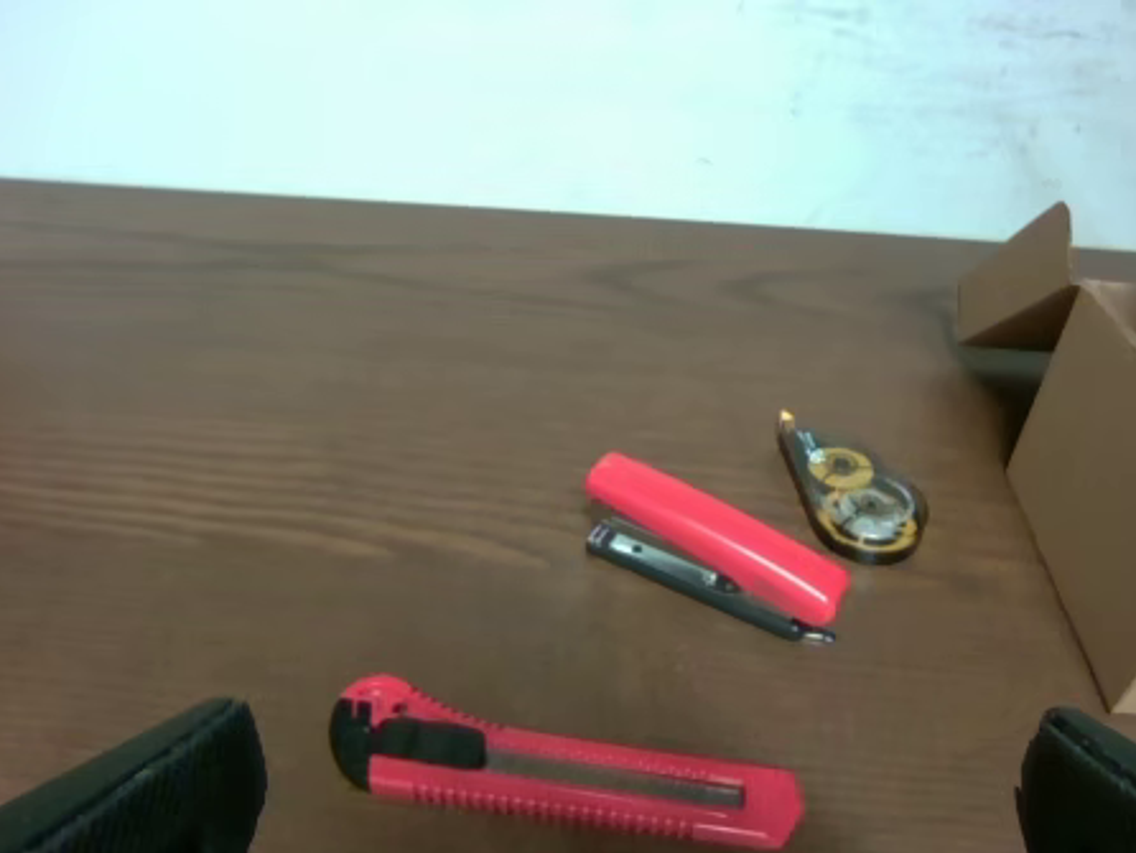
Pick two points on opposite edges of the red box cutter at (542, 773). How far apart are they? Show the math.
True size: about 14.0 cm
Edge pixels: (333, 723), (789, 832)
Size in the image = sqrt((789 - 333)^2 + (832 - 723)^2) = 469 px
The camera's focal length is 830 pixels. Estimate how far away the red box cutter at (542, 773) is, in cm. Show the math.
Distance = focal length * true size / size in the image = 830 * 14.0 / 469 = 24.8 cm
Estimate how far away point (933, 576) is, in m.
0.33
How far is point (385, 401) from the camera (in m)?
0.41
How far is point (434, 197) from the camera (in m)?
0.59
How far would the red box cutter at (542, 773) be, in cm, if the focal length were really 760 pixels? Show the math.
Distance = focal length * true size / size in the image = 760 * 14.0 / 469 = 22.7 cm
